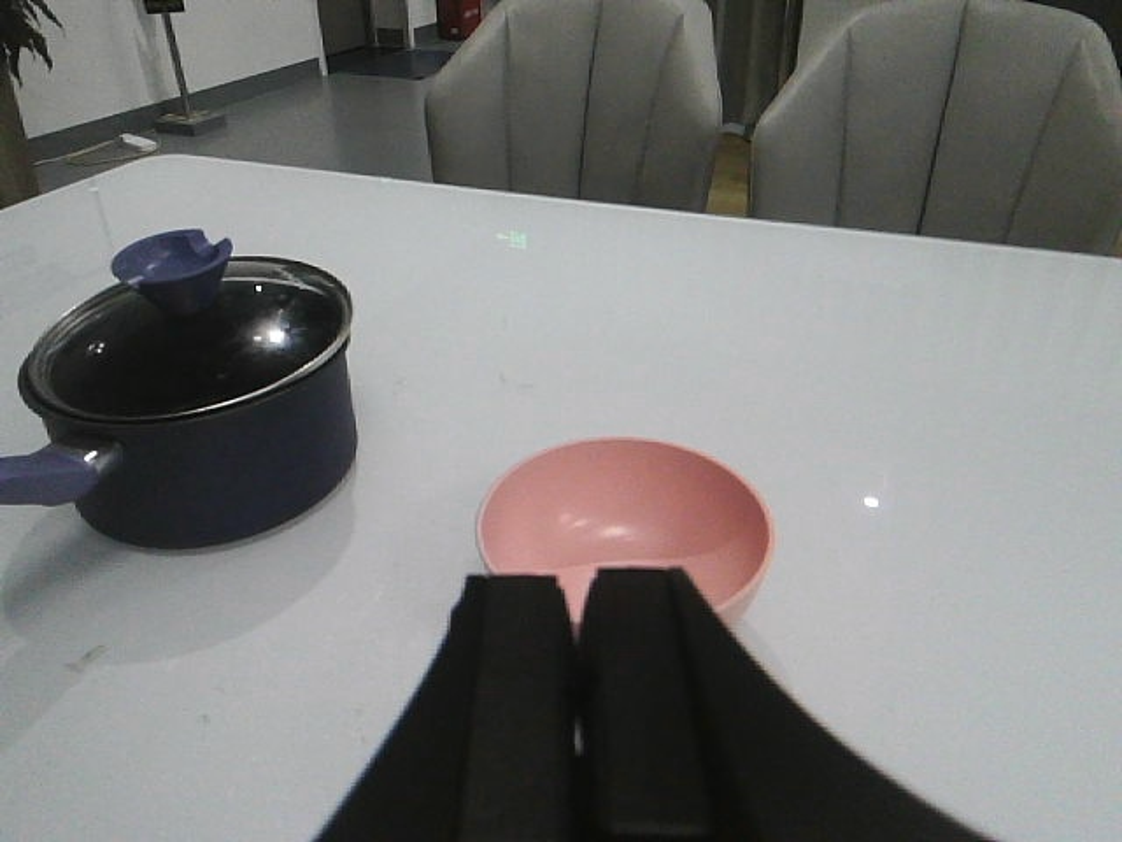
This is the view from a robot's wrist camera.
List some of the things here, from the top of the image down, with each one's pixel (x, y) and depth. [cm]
gray chair: [609, 100]; 139.3 cm
gray chair: [973, 120]; 118.9 cm
dark blue pot: [251, 458]; 44.0 cm
pink bowl: [570, 513]; 44.9 cm

